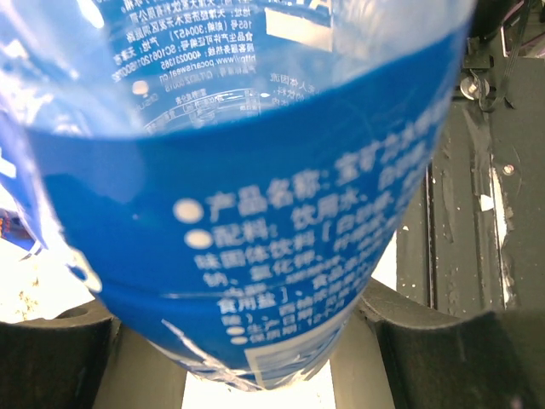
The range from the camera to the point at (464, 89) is 14 in.
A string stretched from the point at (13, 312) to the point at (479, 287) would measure 19 in.
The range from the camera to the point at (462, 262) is 13 in.
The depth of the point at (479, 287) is 13 in.
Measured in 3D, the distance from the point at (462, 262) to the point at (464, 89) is 8 in.
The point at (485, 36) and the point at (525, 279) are 10 in apart.
